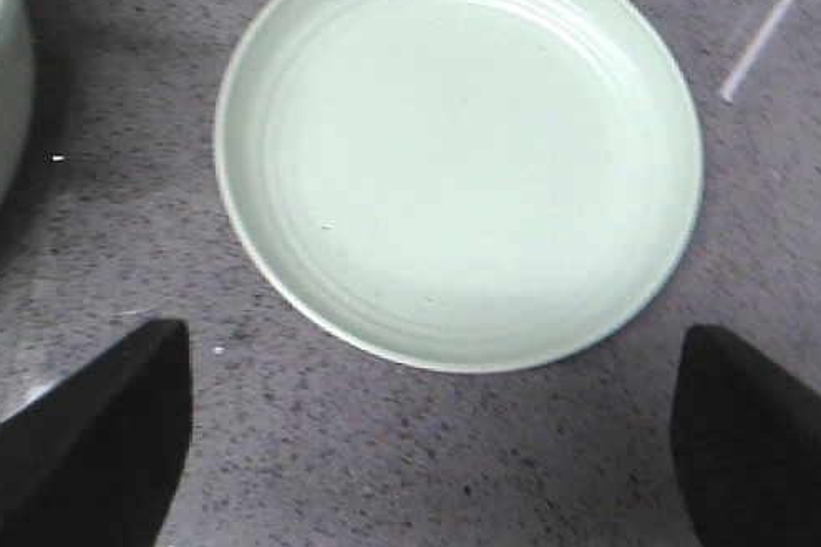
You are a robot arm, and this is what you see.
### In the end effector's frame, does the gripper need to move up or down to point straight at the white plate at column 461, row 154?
down

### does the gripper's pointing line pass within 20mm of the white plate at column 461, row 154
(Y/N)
N

